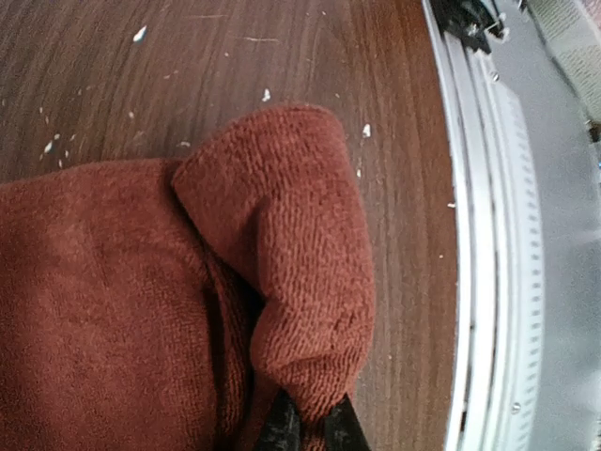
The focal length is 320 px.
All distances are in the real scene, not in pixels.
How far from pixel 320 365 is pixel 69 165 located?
0.105m

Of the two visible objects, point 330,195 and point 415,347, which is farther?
point 415,347

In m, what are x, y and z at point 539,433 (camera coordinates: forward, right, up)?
(0.209, 0.225, -0.193)

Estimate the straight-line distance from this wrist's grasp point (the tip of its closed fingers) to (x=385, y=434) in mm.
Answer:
70

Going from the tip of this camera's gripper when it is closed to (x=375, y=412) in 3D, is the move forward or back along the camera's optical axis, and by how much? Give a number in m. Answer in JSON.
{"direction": "forward", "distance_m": 0.037}

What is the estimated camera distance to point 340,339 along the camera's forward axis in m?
0.078

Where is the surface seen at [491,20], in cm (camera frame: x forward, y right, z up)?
(26.4, 21.1, 24.8)

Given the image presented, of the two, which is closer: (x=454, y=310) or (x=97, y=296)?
(x=97, y=296)

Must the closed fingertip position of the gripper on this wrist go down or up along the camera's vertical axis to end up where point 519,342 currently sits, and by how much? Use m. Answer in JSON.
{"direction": "down", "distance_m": 0.028}

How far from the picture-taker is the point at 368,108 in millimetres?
153

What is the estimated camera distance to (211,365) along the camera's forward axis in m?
0.092

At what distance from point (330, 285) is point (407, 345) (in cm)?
8.8

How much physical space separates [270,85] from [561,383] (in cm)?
37.8

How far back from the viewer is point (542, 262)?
224mm

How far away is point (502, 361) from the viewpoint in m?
0.181

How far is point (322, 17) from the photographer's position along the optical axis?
0.492 ft

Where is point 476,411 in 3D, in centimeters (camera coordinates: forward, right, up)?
(16.5, 11.0, -11.5)

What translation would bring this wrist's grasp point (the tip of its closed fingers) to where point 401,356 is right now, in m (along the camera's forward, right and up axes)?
(0.048, 0.044, -0.006)

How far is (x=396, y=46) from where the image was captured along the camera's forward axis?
175 mm

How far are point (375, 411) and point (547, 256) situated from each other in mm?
220

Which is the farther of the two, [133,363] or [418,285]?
[418,285]

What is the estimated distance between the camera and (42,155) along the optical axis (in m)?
0.083

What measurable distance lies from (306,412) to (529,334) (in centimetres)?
22.1

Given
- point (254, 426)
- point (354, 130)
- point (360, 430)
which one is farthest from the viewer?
point (354, 130)

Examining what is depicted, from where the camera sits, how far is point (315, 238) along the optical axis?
0.260 ft

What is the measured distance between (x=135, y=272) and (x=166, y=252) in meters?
0.012

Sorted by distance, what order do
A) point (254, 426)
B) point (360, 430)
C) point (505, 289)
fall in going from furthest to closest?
point (505, 289)
point (254, 426)
point (360, 430)
